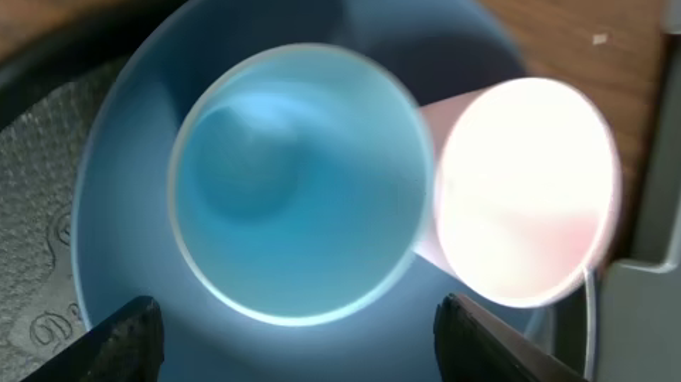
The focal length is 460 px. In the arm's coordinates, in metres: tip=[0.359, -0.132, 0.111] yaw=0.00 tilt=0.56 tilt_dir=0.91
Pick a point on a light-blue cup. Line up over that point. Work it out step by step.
Light-blue cup: at (300, 184)
Where the gripper would land: (211, 233)
Offset right in the image ≈ 0.038 m
Offset up in the image ≈ 0.019 m
Image right, in the arm's axes = (cos(yaw), sin(yaw)) = (cos(0.00), sin(0.00)) = (1.000, 0.000)
Image up, in the arm's axes = (-sin(yaw), cos(yaw)) = (0.000, 1.000)
Move = offset right × image right + offset up × image up = 0.038 × (1.000, 0.000) + 0.019 × (0.000, 1.000) = (0.038, 0.019) m
Target = tip + move = (0.359, -0.132) + (0.038, 0.019) = (0.397, -0.113) m
Length of the move = √(0.038² + 0.019²) = 0.042 m
Lined up to begin with (within 0.02 m)? 0.042 ≥ 0.02, so no
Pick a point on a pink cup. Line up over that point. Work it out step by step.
Pink cup: at (530, 190)
Where the gripper would land: (211, 233)
Offset right in the image ≈ 0.094 m
Offset up in the image ≈ 0.022 m
Image right, in the arm's axes = (cos(yaw), sin(yaw)) = (cos(0.00), sin(0.00)) = (1.000, 0.000)
Image up, in the arm's axes = (-sin(yaw), cos(yaw)) = (0.000, 1.000)
Move = offset right × image right + offset up × image up = 0.094 × (1.000, 0.000) + 0.022 × (0.000, 1.000) = (0.094, 0.022) m
Target = tip + move = (0.359, -0.132) + (0.094, 0.022) = (0.453, -0.110) m
Length of the move = √(0.094² + 0.022²) = 0.097 m
Lined up to begin with (within 0.02 m)? 0.097 ≥ 0.02, so no
